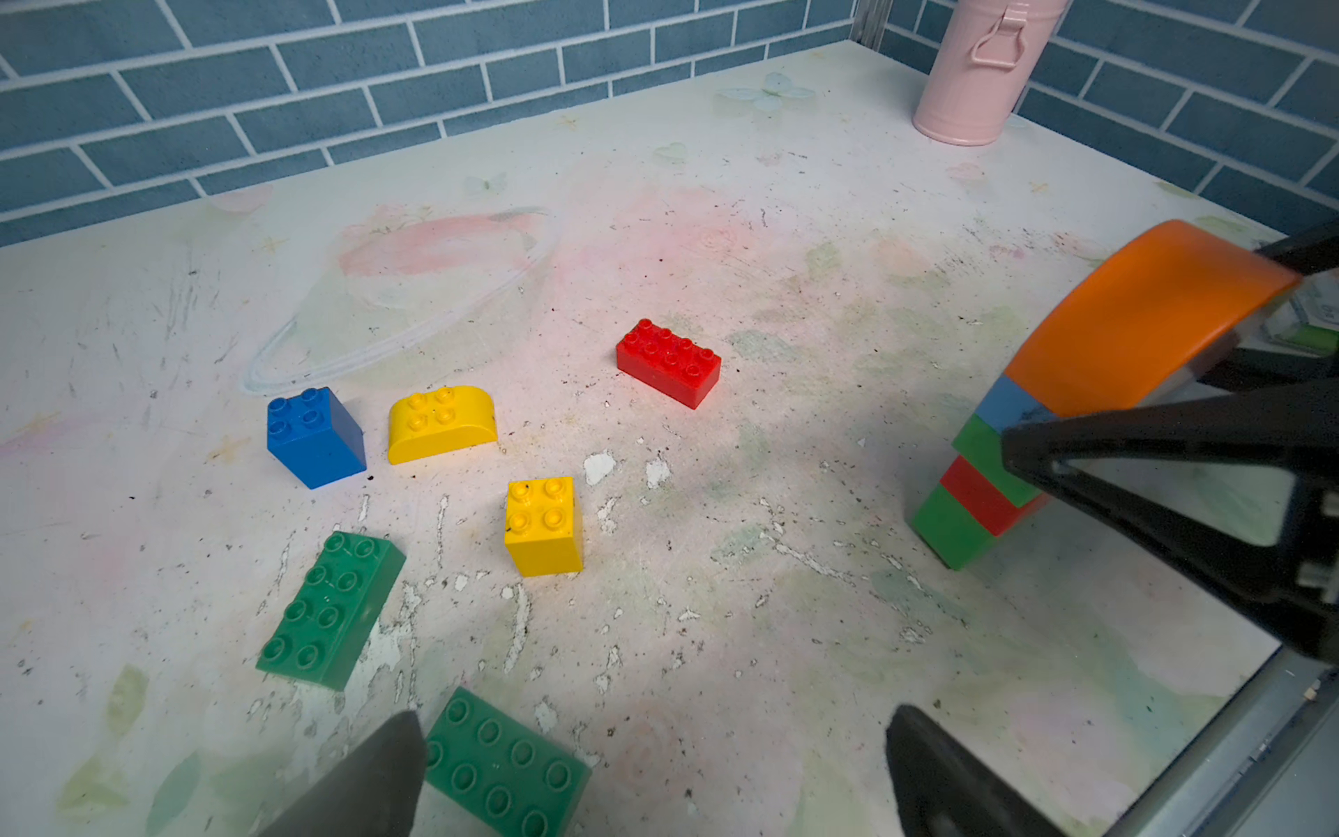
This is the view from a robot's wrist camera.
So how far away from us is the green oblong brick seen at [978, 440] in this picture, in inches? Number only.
7.4
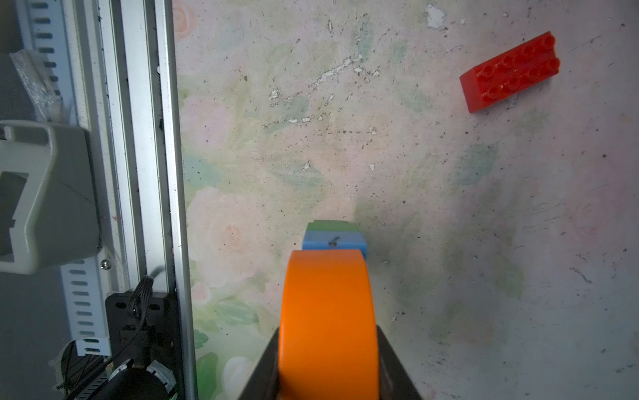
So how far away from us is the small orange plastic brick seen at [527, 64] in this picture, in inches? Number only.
7.1
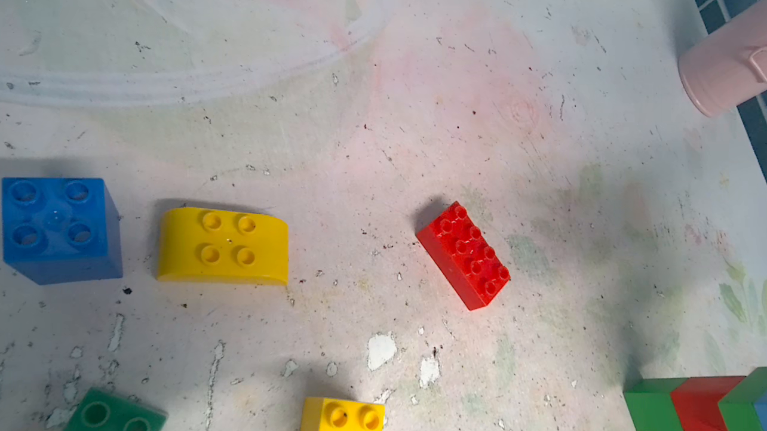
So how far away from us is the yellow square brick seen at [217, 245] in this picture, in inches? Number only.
7.9
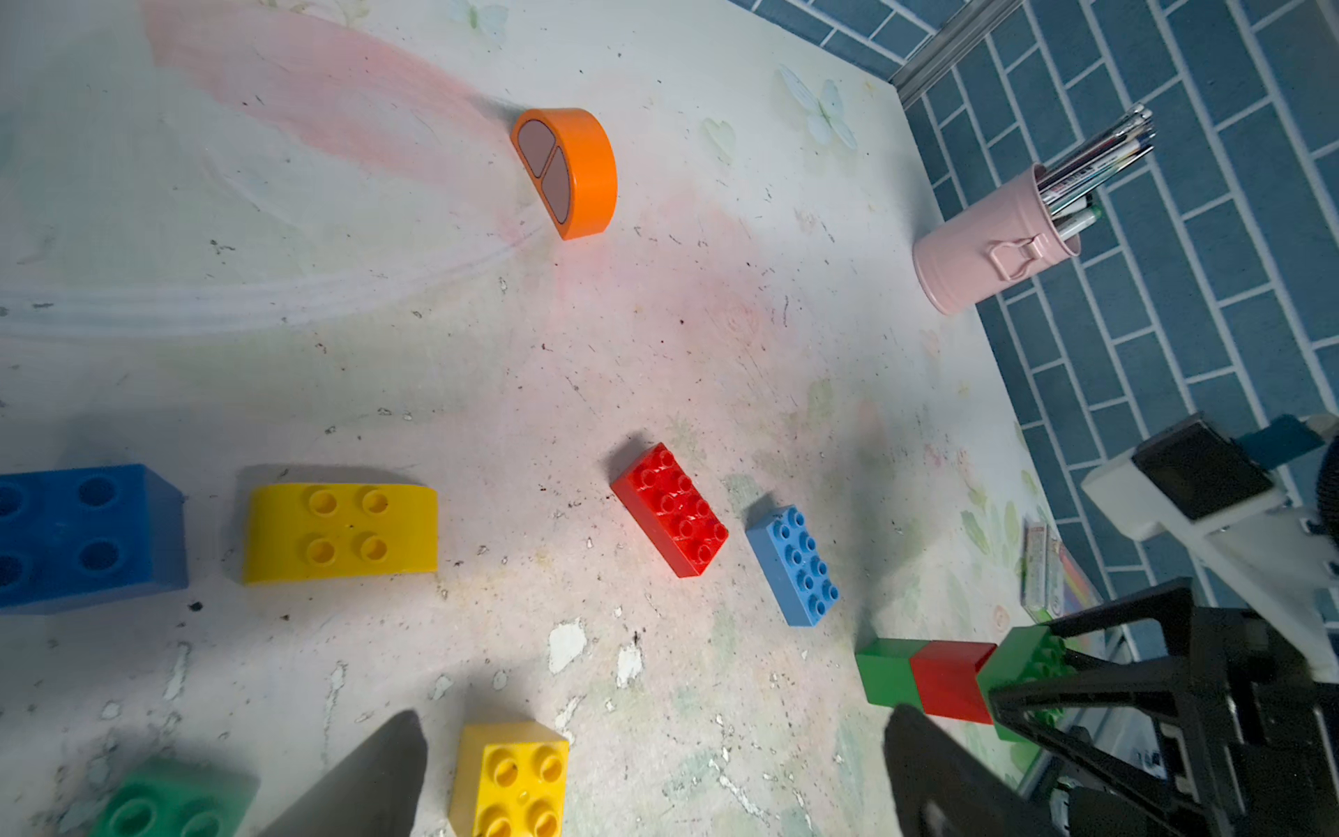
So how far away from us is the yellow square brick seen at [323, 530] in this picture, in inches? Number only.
6.6
